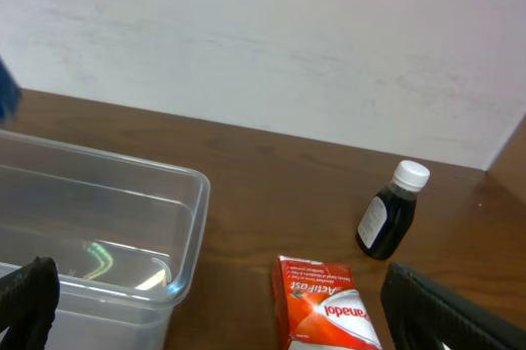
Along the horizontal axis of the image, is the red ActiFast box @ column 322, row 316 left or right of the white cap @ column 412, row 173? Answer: left
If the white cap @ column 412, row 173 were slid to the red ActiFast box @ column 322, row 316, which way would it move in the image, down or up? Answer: down
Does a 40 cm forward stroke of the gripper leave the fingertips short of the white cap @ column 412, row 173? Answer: no
